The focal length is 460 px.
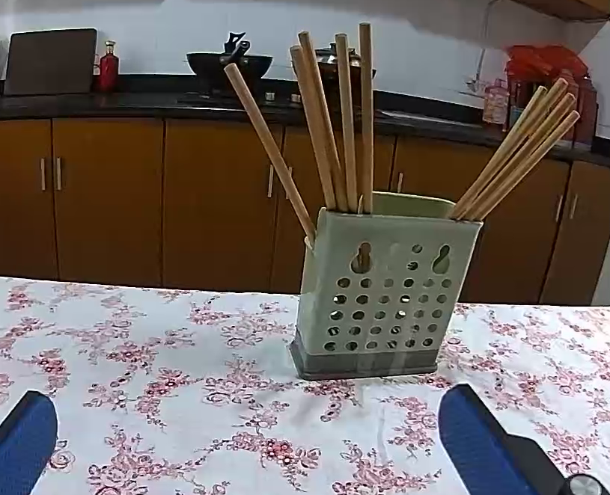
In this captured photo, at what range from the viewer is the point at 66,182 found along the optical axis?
1.368m

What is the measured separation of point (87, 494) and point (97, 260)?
1.398 m

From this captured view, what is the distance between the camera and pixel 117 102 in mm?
1442

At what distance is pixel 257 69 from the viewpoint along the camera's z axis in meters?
1.569

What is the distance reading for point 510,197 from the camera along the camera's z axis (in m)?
1.653

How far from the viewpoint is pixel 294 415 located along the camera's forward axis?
32.3 cm

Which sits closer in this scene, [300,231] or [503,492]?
[503,492]

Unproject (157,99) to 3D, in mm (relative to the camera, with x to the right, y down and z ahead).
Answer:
(-511, -530, 1521)

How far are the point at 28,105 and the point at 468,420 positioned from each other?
166.0 cm

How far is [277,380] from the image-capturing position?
362 millimetres

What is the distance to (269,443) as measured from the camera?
0.957ft

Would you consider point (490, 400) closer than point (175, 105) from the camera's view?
Yes

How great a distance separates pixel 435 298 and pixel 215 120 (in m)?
1.181

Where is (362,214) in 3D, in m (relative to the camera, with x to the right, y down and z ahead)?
(0.041, -0.024, 0.325)

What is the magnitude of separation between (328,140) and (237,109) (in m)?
1.183

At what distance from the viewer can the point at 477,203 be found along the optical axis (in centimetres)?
34.0

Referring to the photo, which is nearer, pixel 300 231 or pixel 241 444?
pixel 241 444
